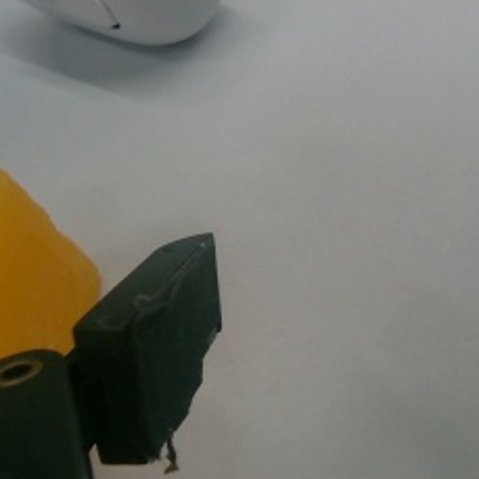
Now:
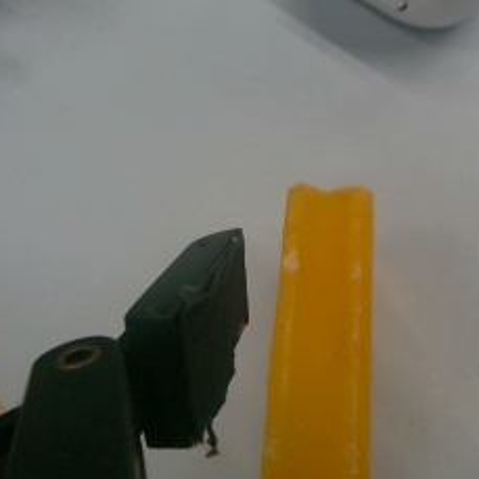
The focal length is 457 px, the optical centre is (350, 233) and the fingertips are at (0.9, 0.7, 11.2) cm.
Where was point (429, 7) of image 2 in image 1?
[150, 23]
